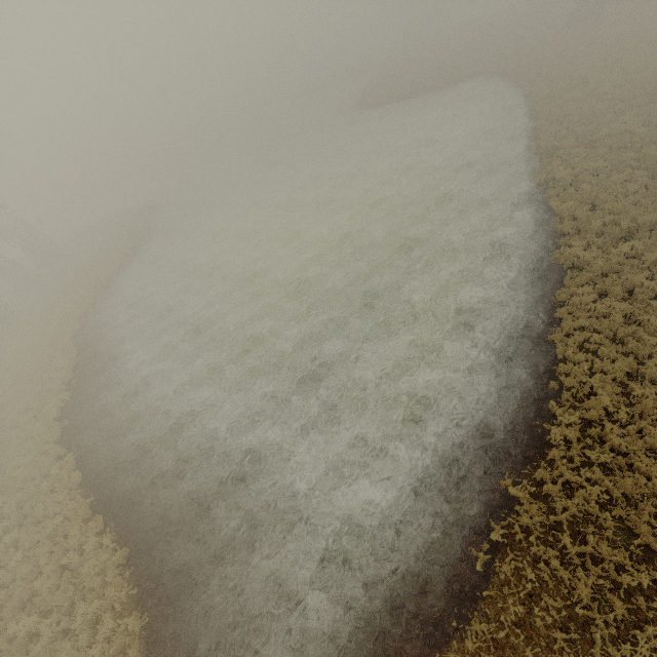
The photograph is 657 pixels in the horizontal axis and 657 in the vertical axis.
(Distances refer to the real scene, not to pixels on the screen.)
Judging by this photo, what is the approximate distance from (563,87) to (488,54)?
65.3ft

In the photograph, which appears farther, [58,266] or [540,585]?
[58,266]

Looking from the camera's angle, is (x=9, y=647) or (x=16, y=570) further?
(x=16, y=570)

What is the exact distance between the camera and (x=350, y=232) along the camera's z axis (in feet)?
79.2

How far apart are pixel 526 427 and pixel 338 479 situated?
6.57 m

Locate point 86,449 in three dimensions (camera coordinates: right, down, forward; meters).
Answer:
(-12.59, 6.28, 17.11)

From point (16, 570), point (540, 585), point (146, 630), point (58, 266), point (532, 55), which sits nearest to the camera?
point (540, 585)

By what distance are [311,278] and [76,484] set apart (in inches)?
642

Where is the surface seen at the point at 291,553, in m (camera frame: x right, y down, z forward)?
(-1.21, 7.28, 10.62)

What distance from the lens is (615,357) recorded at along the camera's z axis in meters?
11.1

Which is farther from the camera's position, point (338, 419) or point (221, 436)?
point (221, 436)

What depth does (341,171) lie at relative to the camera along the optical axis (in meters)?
33.4

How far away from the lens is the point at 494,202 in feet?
66.4

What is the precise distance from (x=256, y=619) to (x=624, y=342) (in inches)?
590

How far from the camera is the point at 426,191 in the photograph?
80.0 feet

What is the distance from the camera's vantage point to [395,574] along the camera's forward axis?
9305mm

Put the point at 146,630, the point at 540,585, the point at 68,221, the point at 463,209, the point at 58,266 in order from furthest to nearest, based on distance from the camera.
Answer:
the point at 68,221, the point at 58,266, the point at 463,209, the point at 146,630, the point at 540,585

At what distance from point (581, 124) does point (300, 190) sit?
23031 millimetres

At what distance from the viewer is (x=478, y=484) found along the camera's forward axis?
10102 mm
